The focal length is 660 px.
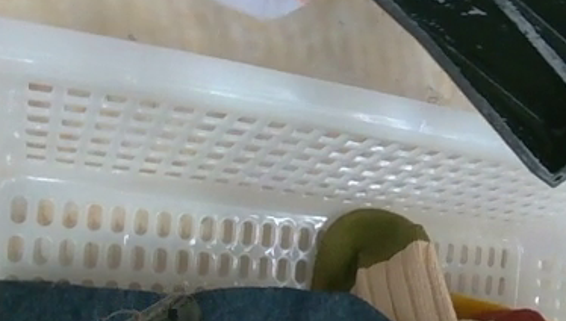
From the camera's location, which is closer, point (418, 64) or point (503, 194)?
point (503, 194)

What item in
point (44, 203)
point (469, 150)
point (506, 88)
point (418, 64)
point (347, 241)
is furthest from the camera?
point (418, 64)

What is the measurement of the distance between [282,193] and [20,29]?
13.9 cm

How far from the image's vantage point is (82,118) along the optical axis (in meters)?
0.232

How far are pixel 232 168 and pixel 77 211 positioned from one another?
0.070 metres

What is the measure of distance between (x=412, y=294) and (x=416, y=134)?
79mm

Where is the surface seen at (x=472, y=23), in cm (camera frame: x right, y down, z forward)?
(4.7, -3.4, 15.9)

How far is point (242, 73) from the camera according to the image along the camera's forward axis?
21.2cm

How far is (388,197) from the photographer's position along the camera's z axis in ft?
1.004

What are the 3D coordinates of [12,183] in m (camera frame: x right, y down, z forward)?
(-0.109, 0.011, 0.288)

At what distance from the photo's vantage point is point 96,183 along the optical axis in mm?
293

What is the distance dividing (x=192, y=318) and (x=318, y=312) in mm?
117

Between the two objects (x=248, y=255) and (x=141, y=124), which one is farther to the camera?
(x=248, y=255)

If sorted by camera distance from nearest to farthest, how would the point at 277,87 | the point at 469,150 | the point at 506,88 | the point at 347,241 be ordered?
the point at 506,88
the point at 277,87
the point at 469,150
the point at 347,241

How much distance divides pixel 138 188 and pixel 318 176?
0.079m

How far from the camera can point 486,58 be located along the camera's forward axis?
0.163 metres

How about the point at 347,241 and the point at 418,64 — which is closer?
the point at 347,241

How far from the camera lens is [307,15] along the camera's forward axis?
1.098 feet

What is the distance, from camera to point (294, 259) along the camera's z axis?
31.9 centimetres

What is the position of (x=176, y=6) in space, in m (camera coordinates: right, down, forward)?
(-0.046, -0.068, 0.314)

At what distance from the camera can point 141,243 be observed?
298 mm

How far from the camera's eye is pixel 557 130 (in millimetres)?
162

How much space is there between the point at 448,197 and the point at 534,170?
0.142 metres
